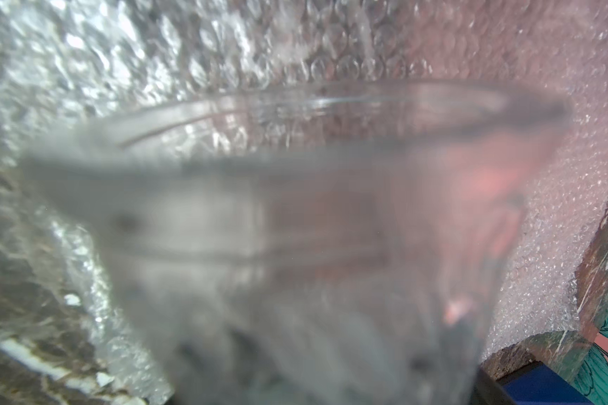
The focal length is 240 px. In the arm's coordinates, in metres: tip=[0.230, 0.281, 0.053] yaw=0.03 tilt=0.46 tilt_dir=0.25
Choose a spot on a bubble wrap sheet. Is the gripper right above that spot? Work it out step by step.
Bubble wrap sheet: at (97, 57)
Going straight down, the gripper lands at: (304, 290)
Gap right in the picture ~ -0.060 m
Gap up in the picture ~ 0.097 m
Picture right, in the arm's axes = (cos(yaw), sin(yaw)) = (cos(0.03), sin(0.03)) = (1.000, 0.030)
Picture up, in the arm's axes = (-sin(yaw), cos(yaw)) = (-0.030, 1.000)
Move = gap right * picture right + gap up * picture up = -0.060 * (1.000, 0.030) + 0.097 * (-0.030, 1.000) = (-0.063, 0.095) m
Target = tip + move = (0.230, 0.281) + (-0.063, 0.095) = (0.167, 0.376) m
Length of the move = sqrt((-0.063)**2 + 0.095**2) = 0.114 m
Lined up (within 0.02 m)? 0.114 >= 0.02, so no
